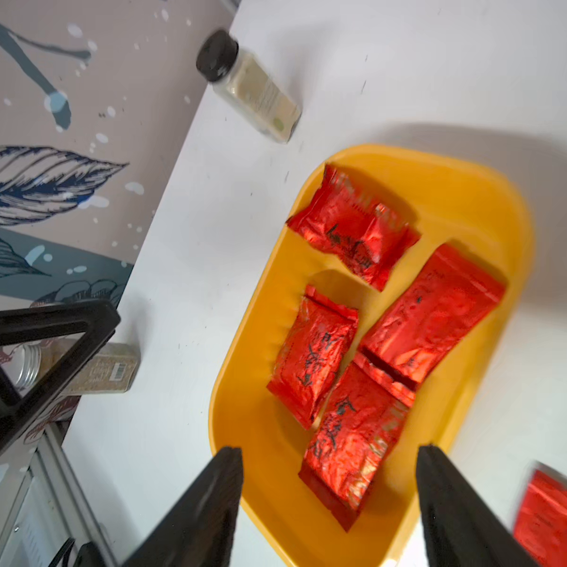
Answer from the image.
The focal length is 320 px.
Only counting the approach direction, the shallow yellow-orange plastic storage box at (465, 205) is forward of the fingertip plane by 15.0 cm.
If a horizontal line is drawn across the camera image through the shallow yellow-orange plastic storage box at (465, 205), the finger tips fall below it.
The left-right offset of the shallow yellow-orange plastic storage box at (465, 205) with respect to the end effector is 9.2 cm to the right.
